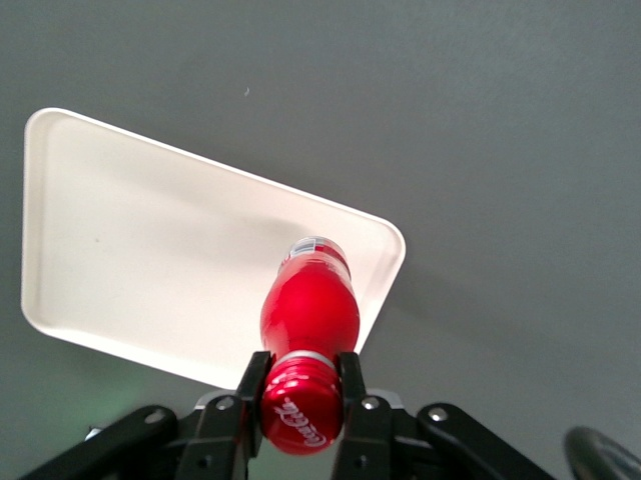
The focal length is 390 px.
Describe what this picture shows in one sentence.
A black gripper holds a red Coca-Cola bottle by its neck over a white rectangular tray on a plain grey surface.

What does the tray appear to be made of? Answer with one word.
Plastic

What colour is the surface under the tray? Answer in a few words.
Dark grey

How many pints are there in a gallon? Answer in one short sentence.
There are eight pints in a gallon.

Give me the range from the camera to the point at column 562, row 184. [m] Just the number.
0.37

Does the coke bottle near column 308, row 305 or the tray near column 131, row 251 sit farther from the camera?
tray

